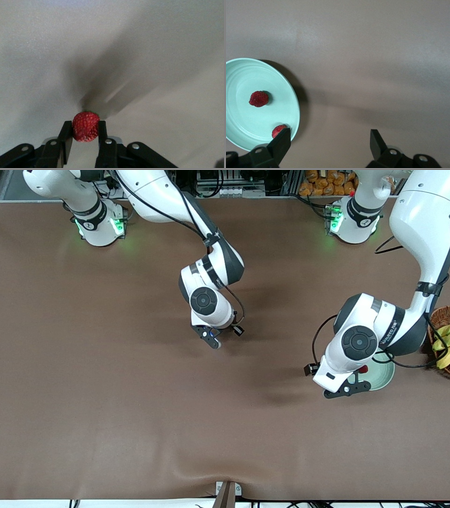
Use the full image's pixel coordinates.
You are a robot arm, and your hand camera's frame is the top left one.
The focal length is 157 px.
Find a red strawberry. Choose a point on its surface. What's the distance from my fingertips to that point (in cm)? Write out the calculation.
Where the fingertips would meet: at (84, 128), depth ≈ 16.4 cm
Red strawberry: at (86, 122), depth ≈ 15.3 cm
Ahead = object depth - fingertip depth = 15.3 - 16.4 = -1.1 cm
Right of the fingertips ≈ 0.2 cm
Down from the fingertips ≈ -1.0 cm
Distance = √(ahead² + right² + down²) = √((-1.1)² + 0.2² + (-1.0)²) = 1.5 cm
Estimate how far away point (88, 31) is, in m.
0.14
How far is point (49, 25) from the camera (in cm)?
14.2
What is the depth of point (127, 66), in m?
0.16
